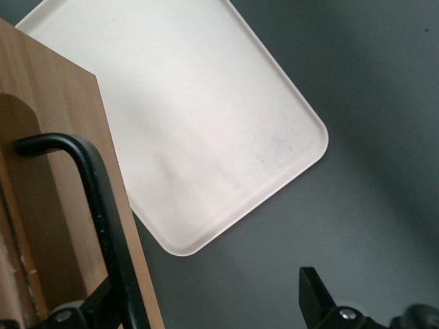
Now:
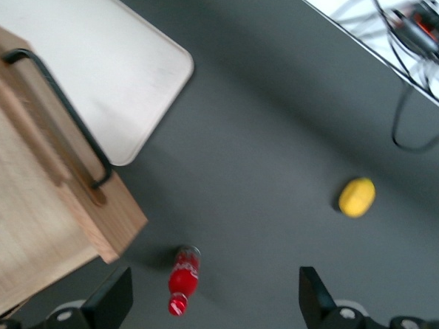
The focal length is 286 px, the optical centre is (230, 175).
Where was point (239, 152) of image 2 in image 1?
[350, 286]
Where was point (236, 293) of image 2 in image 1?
out of view
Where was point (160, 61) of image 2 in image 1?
[280, 128]
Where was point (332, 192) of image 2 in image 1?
out of view
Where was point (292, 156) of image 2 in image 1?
hidden
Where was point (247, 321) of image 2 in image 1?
out of view
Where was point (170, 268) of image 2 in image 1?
out of view
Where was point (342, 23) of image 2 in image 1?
out of view
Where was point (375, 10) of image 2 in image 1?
out of view
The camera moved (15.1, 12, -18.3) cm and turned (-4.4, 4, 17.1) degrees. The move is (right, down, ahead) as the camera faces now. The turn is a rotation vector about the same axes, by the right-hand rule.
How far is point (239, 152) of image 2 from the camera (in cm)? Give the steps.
Match in image 1: (350, 286)
Lens distortion: small
Corrected for the turn = (350, 286) rotated by (4.4, -4, -17.1) degrees = (348, 224)
Shift in x = 348 - 239 = 109 px
Pixels from centre = 348 - 230 = 118 px
Depth = (focal length * move right - pixels from centre * move ahead) / shift = (286 * 15.1 - 118 * (-18.3)) / 109 = (4318.6 - (-2159.4)) / 109 = 6478 / 109 = 59.4 cm
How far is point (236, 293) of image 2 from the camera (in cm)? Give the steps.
Match in image 1: out of view, so can't triangulate
Estimated depth ≈ 64.3 cm
